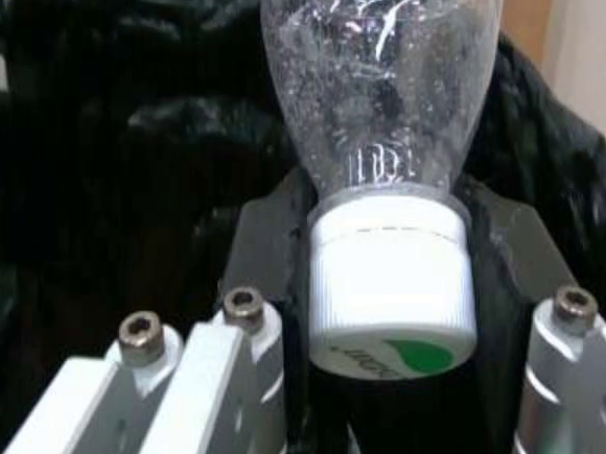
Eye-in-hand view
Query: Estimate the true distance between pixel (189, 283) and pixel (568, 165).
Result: 17.9 cm
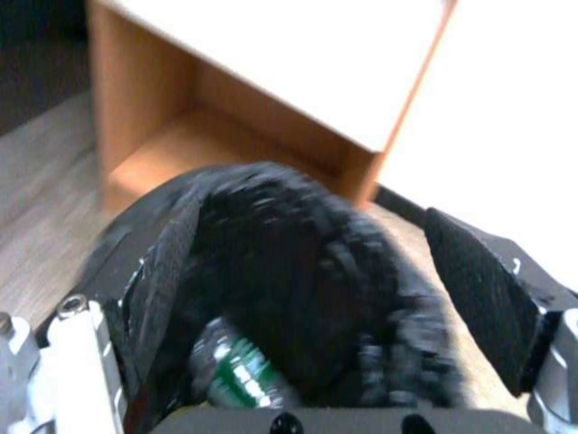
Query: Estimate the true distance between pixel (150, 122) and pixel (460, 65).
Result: 65.4 cm
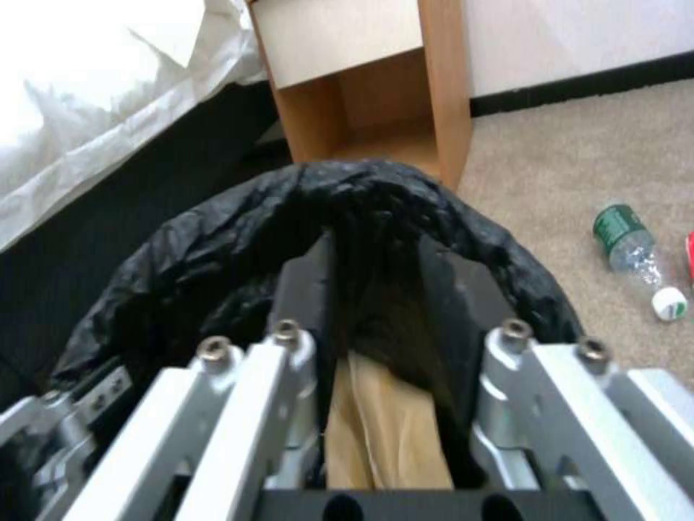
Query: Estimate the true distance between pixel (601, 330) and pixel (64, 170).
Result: 81.1 cm
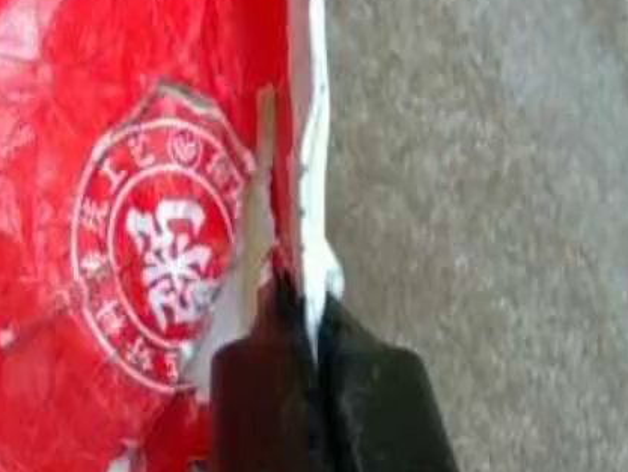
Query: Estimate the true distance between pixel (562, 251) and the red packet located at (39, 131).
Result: 15.4 cm
